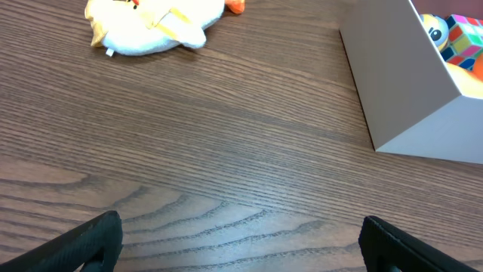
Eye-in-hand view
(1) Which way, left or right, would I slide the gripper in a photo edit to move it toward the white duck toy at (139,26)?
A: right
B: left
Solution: B: left
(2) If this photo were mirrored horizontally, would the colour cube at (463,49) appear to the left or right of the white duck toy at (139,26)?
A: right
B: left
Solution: B: left
